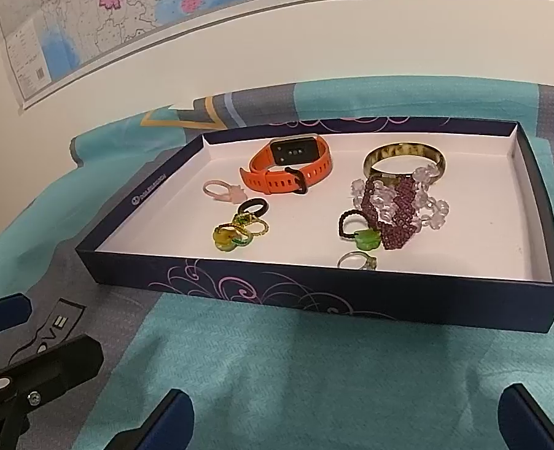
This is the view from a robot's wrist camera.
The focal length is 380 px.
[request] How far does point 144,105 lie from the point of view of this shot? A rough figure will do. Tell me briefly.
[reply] That's 52 cm.
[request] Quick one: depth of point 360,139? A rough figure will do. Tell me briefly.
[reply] It's about 31 cm away.
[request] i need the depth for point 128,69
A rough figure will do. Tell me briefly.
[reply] Roughly 49 cm from the viewpoint.
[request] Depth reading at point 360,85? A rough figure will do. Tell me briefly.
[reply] It's 37 cm away.
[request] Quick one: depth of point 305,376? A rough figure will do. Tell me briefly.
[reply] About 15 cm.
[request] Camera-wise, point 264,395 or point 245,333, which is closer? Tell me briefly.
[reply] Point 264,395 is in front.
